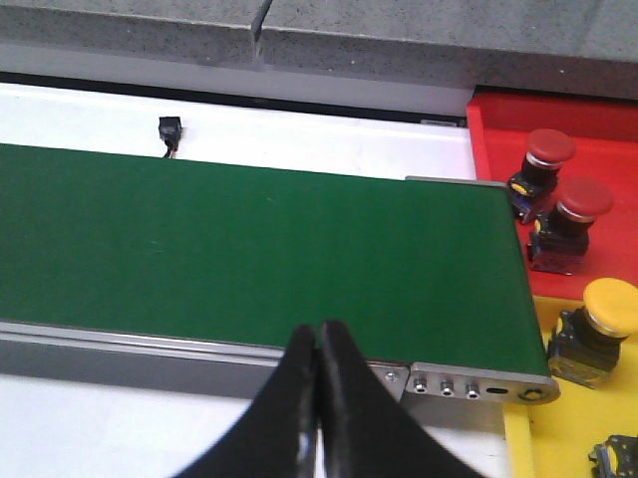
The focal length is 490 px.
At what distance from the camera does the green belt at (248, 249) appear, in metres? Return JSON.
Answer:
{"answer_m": 0.320}
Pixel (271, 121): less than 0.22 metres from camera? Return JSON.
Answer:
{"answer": false}
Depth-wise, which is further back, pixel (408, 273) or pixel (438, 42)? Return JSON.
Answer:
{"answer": "pixel (438, 42)"}
